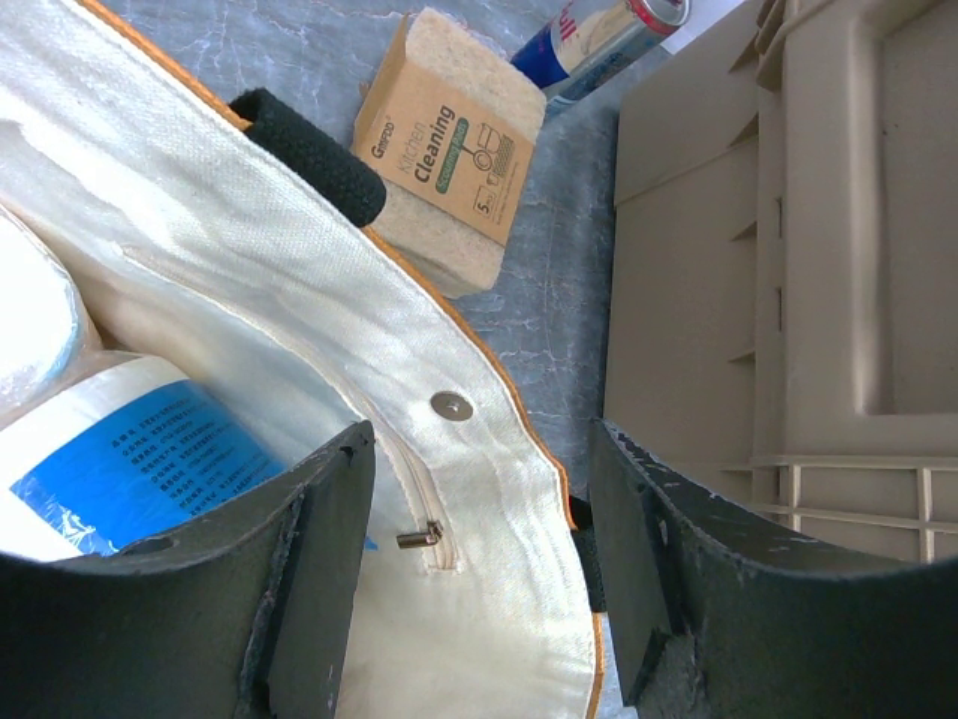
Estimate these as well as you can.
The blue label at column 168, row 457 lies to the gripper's left.
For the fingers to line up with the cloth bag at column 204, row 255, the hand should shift 6.8 centimetres to the left.
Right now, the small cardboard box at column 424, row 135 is 23.6 centimetres from the gripper tips.
